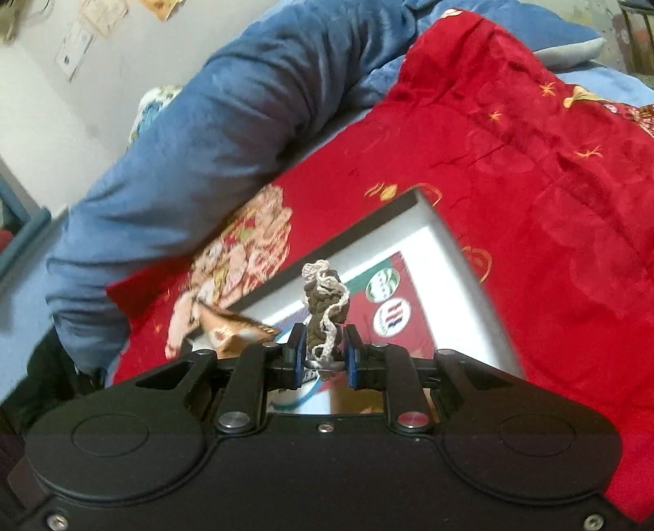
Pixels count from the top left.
**Question:** what depth is the spot at pixel [337, 354] at
Reply in plain English.
**Answer:** Maybe 12.5 centimeters.

**Question:** Depth comparison between the spot at pixel [80, 386] and the spot at pixel [531, 281]: which is farther? Reply in plain English.
**Answer:** The spot at pixel [80, 386], it's more distant.

**Question:** How far off is the spot at pixel [545, 140] from whoever took this picture? Reply in plain English.
**Answer:** About 20.7 centimeters.

**Question:** Give the depth of the spot at pixel [235, 247] relative to the camera. Reply in plain English.
**Answer:** Roughly 51.8 centimeters from the viewpoint.

**Question:** The spot at pixel [122, 78] is how far from the camera? Reply in plain English.
**Answer:** I'd estimate 90.5 centimeters.

**Question:** What's the 3D distance the spot at pixel [80, 386] to the spot at pixel [233, 333]? Reply in plain English.
**Answer:** Somewhere around 78.2 centimeters.

**Question:** What's the camera depth reading for the spot at pixel [233, 333]? Reply in plain English.
**Answer:** It's 17.0 centimeters away.

**Question:** What's the length of the vector from the spot at pixel [545, 140] to the spot at pixel [337, 354]? Reply in plain English.
**Answer:** That's roughly 25.7 centimeters.

